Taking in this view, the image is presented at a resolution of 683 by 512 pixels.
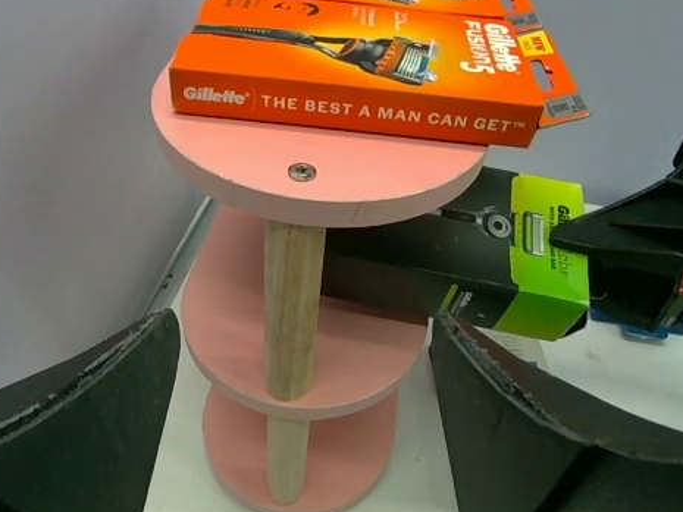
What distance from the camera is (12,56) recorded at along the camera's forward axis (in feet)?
1.215

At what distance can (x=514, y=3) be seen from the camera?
1.215 feet

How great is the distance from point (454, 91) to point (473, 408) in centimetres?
19.0

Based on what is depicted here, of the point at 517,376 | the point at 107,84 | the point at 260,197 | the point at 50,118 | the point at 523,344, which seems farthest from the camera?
the point at 523,344

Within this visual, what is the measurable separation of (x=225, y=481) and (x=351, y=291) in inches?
8.73

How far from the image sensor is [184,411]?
1.831 ft

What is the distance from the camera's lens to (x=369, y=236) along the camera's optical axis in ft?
1.209

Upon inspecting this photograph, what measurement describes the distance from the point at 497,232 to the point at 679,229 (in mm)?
109

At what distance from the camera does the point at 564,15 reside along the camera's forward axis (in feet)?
2.173

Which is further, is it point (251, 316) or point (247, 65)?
point (251, 316)

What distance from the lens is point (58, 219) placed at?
46.2 cm

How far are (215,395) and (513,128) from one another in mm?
388

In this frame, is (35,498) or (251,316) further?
(251,316)

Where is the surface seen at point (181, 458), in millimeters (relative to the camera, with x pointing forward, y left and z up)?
(525, 147, -186)

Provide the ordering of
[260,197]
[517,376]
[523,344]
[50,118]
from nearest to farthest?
[517,376] → [260,197] → [50,118] → [523,344]

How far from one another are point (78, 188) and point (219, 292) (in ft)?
0.564

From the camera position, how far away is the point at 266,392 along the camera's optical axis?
14.28 inches

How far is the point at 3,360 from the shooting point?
0.426 metres

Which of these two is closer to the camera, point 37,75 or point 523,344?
point 37,75

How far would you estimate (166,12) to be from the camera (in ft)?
1.920

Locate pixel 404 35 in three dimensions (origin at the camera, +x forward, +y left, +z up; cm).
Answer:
(30.8, -3.4, 11.7)

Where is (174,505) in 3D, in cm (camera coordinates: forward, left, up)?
(49.5, 14.5, -21.6)

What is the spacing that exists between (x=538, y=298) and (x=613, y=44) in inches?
18.11
